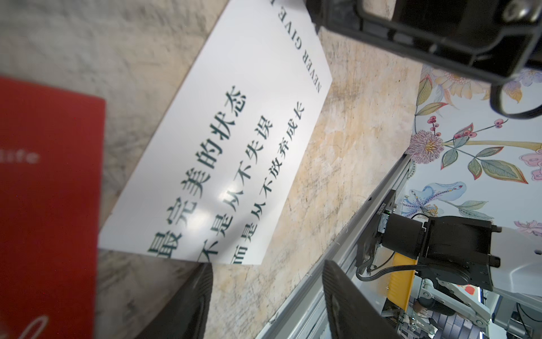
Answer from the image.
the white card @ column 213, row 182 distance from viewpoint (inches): 3.6
